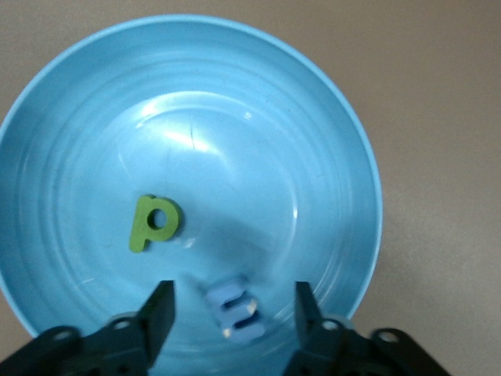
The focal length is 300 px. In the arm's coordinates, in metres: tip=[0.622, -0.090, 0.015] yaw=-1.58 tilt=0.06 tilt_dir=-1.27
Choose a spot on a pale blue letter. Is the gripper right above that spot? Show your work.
Pale blue letter: pixel (234, 309)
Where the gripper would land: (234, 300)
Error right in the image ≈ 0.000 m
Error up in the image ≈ -0.005 m
Image right, in the arm's axes = (cos(yaw), sin(yaw)) = (cos(-1.58), sin(-1.58)) = (-0.009, -1.000)
Image up, in the arm's axes = (-sin(yaw), cos(yaw)) = (1.000, -0.009)
Move = error right × image right + error up × image up = 0.000 × (-0.009, -1.000) + (-0.005) × (1.000, -0.009) = (-0.005, 0.000) m
Target = tip + move = (0.622, -0.090) + (-0.005, 0.000) = (0.617, -0.090) m
Distance to move = √((-0.005)² + 0.000²) = 0.005 m
Lined up (within 0.02 m)? 0.005 < 0.02, so yes
